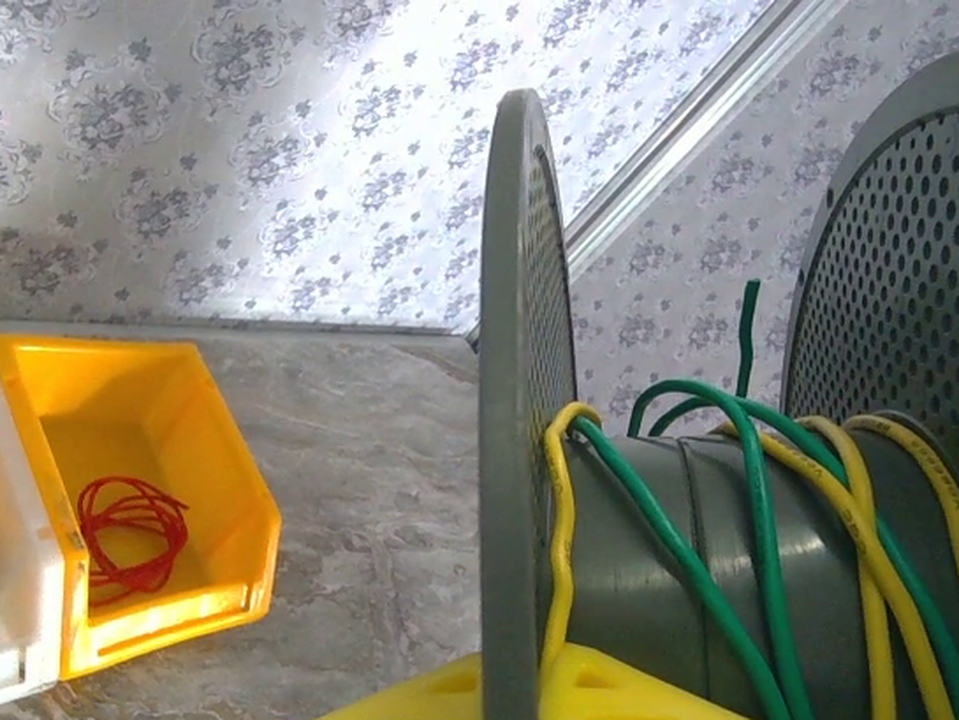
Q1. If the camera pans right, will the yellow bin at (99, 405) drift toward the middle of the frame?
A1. No.

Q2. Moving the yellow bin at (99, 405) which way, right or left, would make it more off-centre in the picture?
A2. Left.

